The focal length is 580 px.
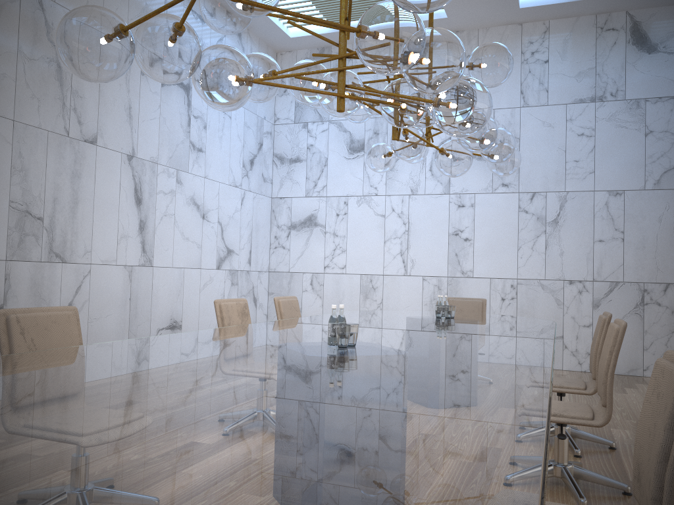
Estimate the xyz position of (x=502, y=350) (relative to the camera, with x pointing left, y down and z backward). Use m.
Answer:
(-0.87, 0.52, -3.07)

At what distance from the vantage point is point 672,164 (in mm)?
7764

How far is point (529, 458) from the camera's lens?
1196mm

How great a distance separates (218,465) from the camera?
110cm

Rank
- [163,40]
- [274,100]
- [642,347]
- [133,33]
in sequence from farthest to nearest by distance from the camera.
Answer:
[274,100] > [642,347] > [133,33] > [163,40]

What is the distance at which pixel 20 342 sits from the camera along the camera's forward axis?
9.06 feet

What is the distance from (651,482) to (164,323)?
21.1 ft

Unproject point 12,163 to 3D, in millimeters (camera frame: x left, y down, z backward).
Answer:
(2887, -794, -5199)

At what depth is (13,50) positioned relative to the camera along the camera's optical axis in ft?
17.0

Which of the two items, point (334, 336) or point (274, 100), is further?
point (274, 100)

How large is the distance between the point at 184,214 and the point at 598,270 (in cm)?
564

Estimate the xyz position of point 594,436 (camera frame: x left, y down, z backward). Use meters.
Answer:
(-1.90, 1.36, -4.31)

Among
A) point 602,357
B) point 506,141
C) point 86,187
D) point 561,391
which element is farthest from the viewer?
point 86,187

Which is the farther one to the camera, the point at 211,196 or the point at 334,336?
the point at 211,196

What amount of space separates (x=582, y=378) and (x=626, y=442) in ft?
10.3

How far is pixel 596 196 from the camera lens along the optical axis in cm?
808

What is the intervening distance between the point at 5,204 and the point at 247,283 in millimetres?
4389

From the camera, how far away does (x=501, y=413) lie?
160 cm

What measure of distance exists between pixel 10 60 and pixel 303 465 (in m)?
5.37

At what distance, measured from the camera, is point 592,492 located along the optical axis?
3370mm

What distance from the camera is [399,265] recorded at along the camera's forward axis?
9.02 metres

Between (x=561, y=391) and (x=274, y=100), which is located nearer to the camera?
(x=561, y=391)

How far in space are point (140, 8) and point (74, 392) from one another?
6.18m
